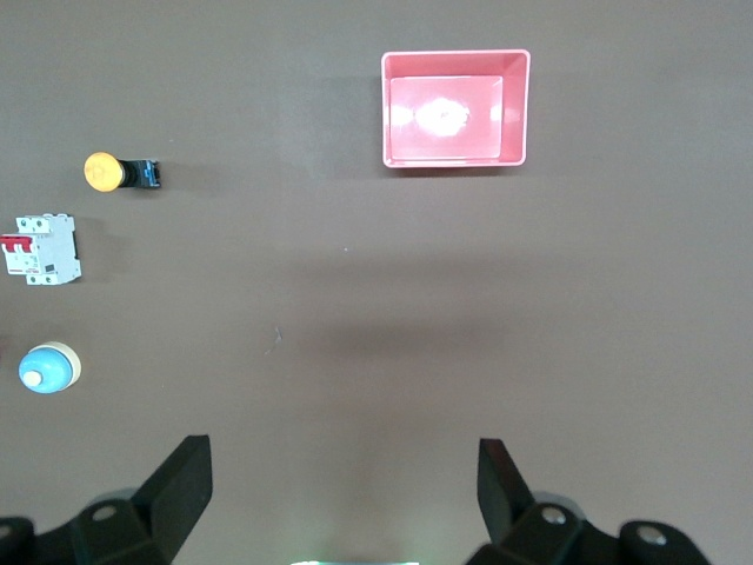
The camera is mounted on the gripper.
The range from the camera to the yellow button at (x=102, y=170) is 18.1 inches.
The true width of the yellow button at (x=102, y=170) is 1.6 inches.
